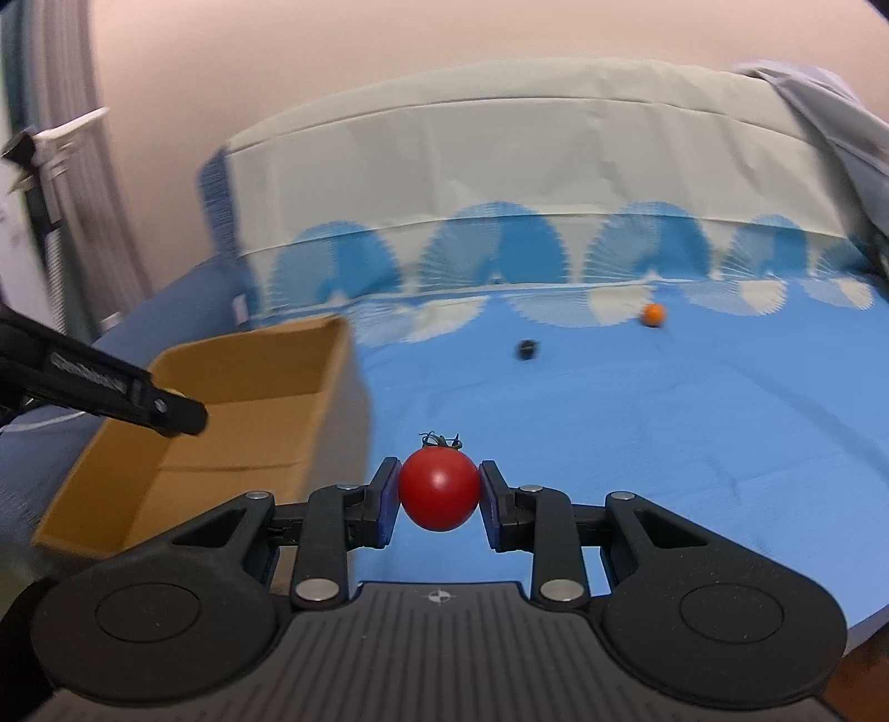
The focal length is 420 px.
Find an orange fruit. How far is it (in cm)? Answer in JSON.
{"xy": [653, 314], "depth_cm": 57.2}
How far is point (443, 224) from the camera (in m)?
0.699
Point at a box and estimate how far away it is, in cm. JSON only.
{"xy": [282, 392], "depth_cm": 53.6}
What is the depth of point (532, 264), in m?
0.716
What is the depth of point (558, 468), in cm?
40.4
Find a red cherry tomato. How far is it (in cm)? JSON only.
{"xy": [439, 485], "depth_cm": 12.5}
